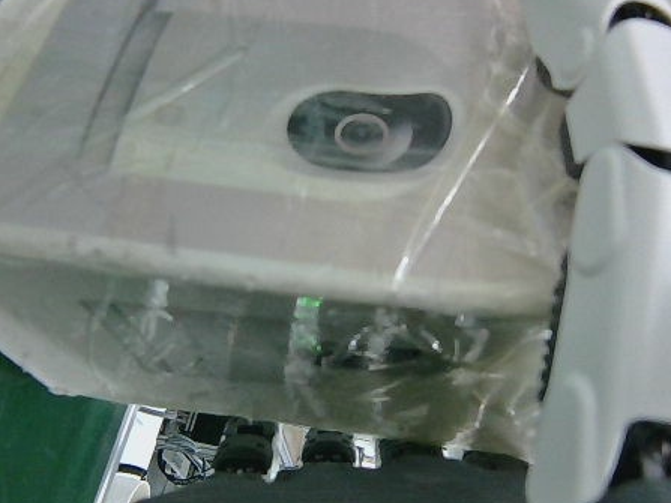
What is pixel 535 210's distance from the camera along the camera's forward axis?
4.26 inches

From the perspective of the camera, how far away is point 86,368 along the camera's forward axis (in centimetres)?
15.1

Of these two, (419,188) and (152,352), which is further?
(152,352)

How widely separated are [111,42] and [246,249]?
5.6 cm

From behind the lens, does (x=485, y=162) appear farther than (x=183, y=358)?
No

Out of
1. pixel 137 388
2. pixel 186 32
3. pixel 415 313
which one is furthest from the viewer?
pixel 137 388

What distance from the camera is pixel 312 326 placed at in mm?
115

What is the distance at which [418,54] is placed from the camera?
128mm

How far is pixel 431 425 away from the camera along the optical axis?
144mm

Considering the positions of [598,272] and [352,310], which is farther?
[352,310]

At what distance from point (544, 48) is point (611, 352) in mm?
53

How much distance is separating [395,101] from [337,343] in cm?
4.3

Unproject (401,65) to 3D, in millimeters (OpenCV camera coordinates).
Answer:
(12, -34, 127)

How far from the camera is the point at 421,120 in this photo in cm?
12.0

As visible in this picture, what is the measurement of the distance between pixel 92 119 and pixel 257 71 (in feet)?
0.10

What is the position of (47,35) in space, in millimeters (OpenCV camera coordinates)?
(-56, -42, 137)

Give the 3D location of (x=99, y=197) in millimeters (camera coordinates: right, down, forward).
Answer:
(-38, -9, 114)

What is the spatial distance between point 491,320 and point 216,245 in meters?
0.04

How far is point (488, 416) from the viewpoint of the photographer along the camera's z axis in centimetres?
13.5

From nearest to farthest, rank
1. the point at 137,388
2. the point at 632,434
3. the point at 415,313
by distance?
the point at 632,434 → the point at 415,313 → the point at 137,388

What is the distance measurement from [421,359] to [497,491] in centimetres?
2.6

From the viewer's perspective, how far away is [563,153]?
0.10 metres

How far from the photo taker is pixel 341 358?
0.408 feet
